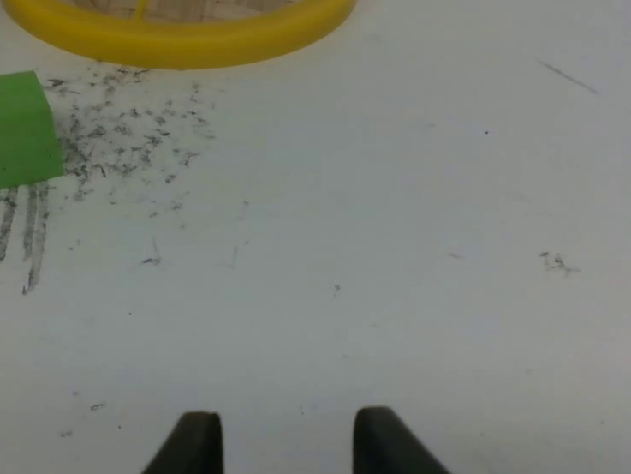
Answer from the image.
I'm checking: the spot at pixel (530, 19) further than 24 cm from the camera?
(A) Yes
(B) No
(A)
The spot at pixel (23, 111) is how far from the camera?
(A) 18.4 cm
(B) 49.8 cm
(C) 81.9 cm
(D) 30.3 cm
(D)
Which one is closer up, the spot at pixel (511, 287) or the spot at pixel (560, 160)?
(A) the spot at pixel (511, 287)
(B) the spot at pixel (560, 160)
(A)
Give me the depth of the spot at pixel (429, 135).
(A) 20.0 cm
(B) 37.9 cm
(B)
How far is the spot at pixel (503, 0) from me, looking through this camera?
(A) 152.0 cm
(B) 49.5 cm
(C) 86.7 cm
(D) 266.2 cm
(B)
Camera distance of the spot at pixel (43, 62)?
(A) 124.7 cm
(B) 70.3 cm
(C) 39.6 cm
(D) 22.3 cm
(C)
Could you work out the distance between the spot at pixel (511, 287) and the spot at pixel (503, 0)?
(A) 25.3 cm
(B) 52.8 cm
(A)
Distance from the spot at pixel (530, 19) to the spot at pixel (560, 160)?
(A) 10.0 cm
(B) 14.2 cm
(B)
